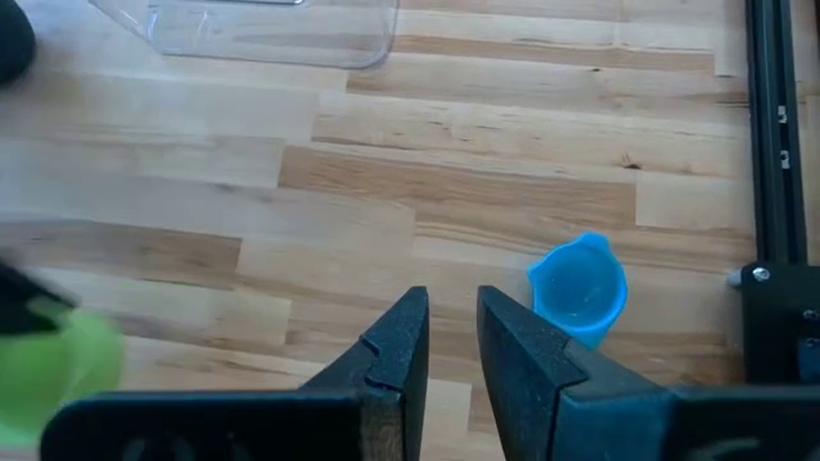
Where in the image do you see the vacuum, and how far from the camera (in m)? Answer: This photo doesn't show any vacuum.
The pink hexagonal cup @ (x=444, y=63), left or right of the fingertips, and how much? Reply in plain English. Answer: No pink hexagonal cup in view, so I can't say.
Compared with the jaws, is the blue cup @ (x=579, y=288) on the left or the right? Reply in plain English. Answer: Relative to my fingers, the blue cup @ (x=579, y=288) is on my right.
